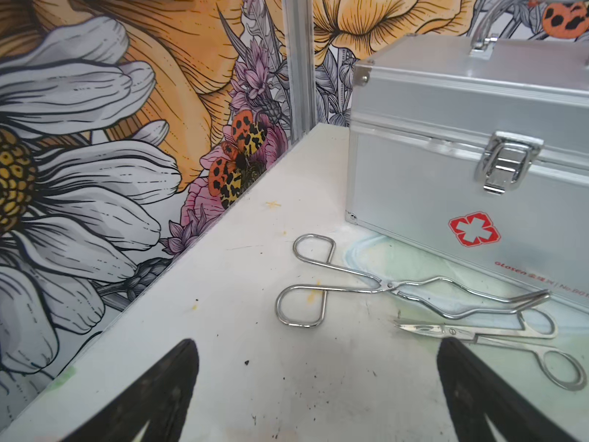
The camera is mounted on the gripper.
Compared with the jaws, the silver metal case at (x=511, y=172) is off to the right.
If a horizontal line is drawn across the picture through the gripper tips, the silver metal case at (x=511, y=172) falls above it.
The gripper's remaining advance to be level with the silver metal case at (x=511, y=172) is 10.7 centimetres.
